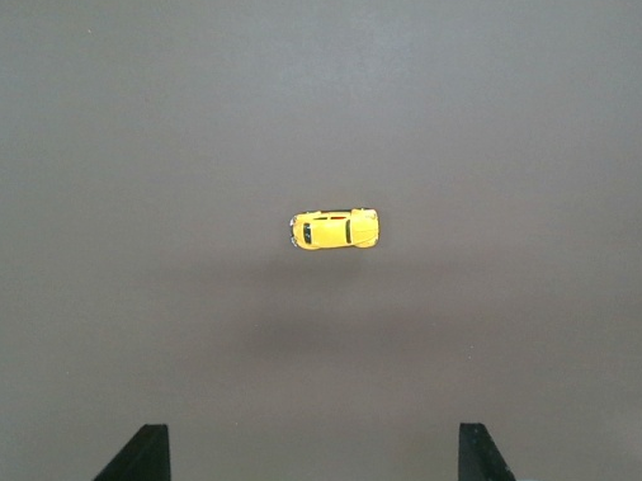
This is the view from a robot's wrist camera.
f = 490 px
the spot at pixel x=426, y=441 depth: 68.3cm
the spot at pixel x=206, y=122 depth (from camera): 61.1cm
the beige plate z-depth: not found
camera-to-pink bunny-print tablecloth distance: can't see any pink bunny-print tablecloth
